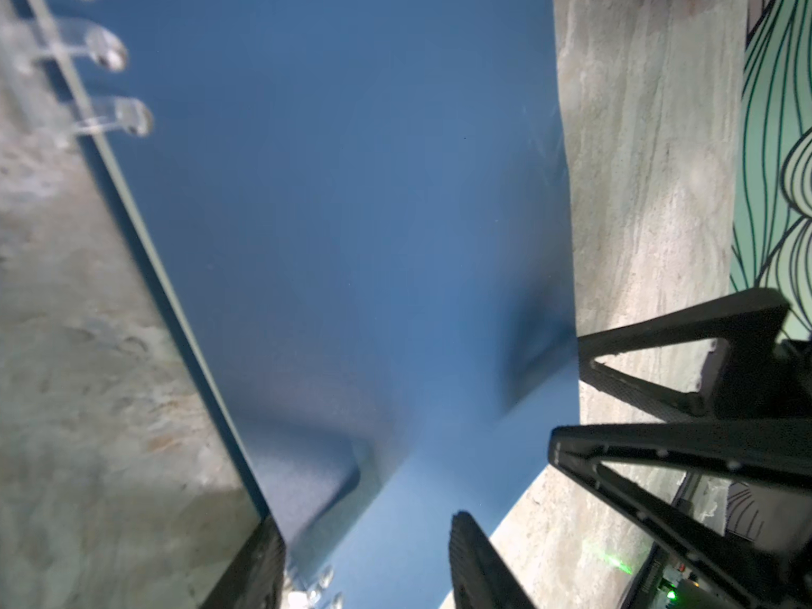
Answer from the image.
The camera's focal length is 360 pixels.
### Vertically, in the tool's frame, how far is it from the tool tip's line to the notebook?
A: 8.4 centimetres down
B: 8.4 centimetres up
B

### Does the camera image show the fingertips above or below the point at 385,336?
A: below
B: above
A

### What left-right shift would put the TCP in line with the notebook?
1.1 centimetres left

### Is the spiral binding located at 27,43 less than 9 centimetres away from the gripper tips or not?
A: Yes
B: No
B

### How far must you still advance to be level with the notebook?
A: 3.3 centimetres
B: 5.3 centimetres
A

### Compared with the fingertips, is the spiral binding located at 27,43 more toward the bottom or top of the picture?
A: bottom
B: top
B

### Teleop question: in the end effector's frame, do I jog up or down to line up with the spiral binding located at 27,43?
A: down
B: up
B

